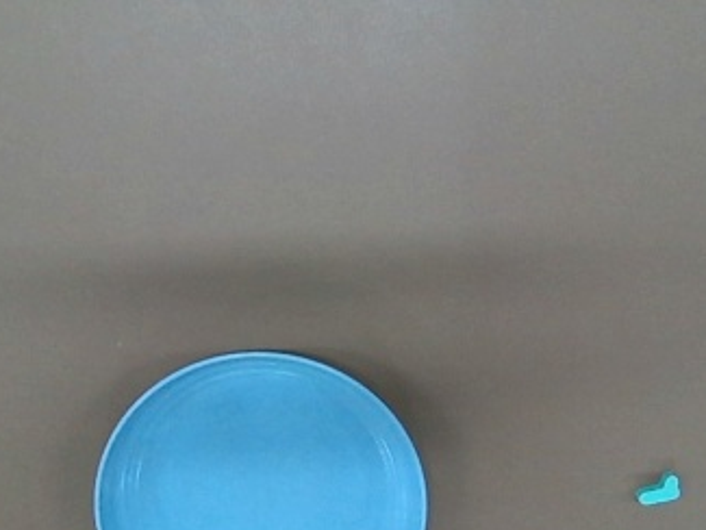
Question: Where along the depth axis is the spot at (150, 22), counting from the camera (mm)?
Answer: around 464 millimeters

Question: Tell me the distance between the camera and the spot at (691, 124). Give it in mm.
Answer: around 487 millimeters

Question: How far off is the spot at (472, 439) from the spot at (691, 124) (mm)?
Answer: around 225 millimeters

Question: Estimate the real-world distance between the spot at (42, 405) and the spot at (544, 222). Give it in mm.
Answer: around 320 millimeters

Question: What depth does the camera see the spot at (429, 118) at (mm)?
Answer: around 480 millimeters

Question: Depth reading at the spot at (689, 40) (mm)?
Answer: around 478 millimeters

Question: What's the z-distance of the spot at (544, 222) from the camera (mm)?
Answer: around 495 millimeters

